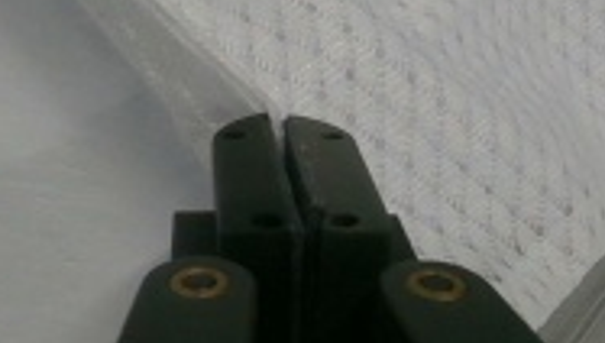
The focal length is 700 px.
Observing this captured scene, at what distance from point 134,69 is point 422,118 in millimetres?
68

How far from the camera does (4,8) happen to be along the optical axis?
0.12m

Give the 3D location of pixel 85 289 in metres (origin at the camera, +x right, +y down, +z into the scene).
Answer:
(-0.036, 0.019, 0.112)

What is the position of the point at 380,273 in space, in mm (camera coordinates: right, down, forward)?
(9, 12, 84)

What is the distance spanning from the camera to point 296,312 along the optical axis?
0.280ft

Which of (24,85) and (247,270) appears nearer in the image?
(247,270)

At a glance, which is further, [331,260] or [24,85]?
[24,85]

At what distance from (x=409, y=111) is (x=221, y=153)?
0.223 ft

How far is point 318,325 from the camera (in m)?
0.09

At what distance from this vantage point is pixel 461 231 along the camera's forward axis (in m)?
0.15

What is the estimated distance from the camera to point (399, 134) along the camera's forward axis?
152mm

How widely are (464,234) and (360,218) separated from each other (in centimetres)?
7.1

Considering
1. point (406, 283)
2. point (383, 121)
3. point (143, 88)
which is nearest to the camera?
point (406, 283)

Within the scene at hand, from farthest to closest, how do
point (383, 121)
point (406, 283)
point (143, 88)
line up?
point (383, 121) → point (143, 88) → point (406, 283)

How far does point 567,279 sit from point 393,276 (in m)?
0.10

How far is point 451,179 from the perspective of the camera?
0.15 m

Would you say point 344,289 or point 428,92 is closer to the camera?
point 344,289

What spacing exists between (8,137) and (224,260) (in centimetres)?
5.6

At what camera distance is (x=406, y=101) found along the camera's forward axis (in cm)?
15.7

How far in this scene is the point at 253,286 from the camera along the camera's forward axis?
7.7cm

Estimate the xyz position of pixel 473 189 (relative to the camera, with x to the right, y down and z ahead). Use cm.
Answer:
(3.7, 0.4, 15.8)

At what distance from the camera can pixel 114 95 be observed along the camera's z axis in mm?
120
